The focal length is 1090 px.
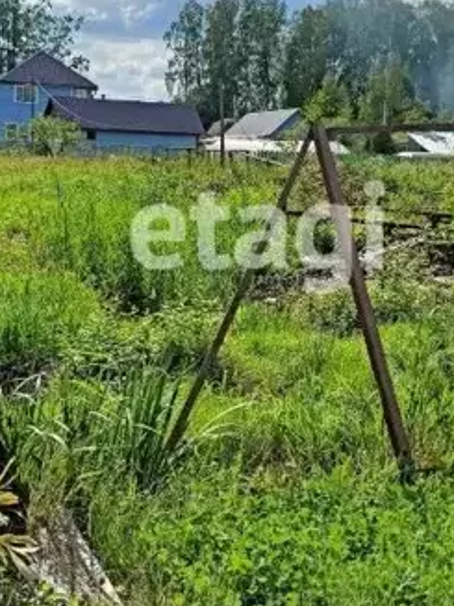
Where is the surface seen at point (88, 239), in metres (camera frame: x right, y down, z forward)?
(-1.14, -0.52, 8.95)

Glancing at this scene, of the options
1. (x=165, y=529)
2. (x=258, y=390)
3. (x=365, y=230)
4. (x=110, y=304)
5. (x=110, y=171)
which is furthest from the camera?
(x=110, y=171)

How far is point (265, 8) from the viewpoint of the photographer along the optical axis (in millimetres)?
71511

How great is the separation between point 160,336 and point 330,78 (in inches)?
2077

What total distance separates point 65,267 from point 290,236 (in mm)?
2470

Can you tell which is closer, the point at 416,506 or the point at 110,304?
the point at 416,506

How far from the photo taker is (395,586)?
3.40 m

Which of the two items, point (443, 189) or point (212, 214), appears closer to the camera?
point (212, 214)

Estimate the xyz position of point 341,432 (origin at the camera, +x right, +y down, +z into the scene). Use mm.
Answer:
(517, 579, 4902)

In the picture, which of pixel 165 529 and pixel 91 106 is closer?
pixel 165 529

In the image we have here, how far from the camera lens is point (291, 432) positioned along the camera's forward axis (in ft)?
16.1

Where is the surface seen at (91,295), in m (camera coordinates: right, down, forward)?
(-0.93, -0.06, 7.49)

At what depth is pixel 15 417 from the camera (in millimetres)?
3624

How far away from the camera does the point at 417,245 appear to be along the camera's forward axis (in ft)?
33.0

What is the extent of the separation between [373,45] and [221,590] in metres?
68.1

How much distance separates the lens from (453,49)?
7382cm

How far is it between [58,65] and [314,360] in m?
51.9

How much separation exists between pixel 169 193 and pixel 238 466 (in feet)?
29.7

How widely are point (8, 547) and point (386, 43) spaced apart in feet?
230

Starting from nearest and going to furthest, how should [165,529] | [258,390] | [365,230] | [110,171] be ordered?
1. [165,529]
2. [258,390]
3. [365,230]
4. [110,171]

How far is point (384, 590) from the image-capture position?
3385mm

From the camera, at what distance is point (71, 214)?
979 centimetres

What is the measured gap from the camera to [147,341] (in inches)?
231
